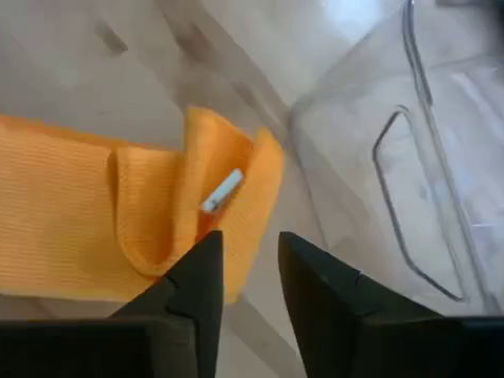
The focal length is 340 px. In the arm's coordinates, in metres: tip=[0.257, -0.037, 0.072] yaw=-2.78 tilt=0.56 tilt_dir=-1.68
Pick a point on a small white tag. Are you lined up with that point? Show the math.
Small white tag: pixel (221, 191)
Going straight down, the gripper lands at: (232, 245)
Gap right in the image ~ -0.007 m
Gap up in the image ~ 0.022 m
Image right, in the arm's axes = (cos(yaw), sin(yaw)) = (cos(-2.78), sin(-2.78)) = (-0.935, -0.354)
Image up, in the arm's axes = (-sin(yaw), cos(yaw)) = (0.354, -0.935)
Move = gap right * image right + gap up * image up = -0.007 * (-0.935, -0.354) + 0.022 * (0.354, -0.935) = (0.014, -0.018) m
Goal = tip + move = (0.257, -0.037) + (0.014, -0.018) = (0.271, -0.055) m
Length of the move = sqrt(0.014**2 + (-0.018)**2) = 0.023 m
Lined up (within 0.02 m)? 0.023 >= 0.02, so no
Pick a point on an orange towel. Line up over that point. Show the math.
Orange towel: pixel (20, 211)
Going straight down, the gripper lands at: (232, 245)
Gap right in the image ~ -0.085 m
Gap up in the image ~ 0.013 m
Image right, in the arm's axes = (cos(yaw), sin(yaw)) = (cos(-2.78), sin(-2.78)) = (-0.935, -0.354)
Image up, in the arm's axes = (-sin(yaw), cos(yaw)) = (0.354, -0.935)
Move = gap right * image right + gap up * image up = -0.085 * (-0.935, -0.354) + 0.013 * (0.354, -0.935) = (0.084, 0.018) m
Goal = tip + move = (0.257, -0.037) + (0.084, 0.018) = (0.341, -0.019) m
Length of the move = sqrt(0.084**2 + 0.018**2) = 0.086 m
Already lined up (within 0.02 m)? 0.086 >= 0.02, so no
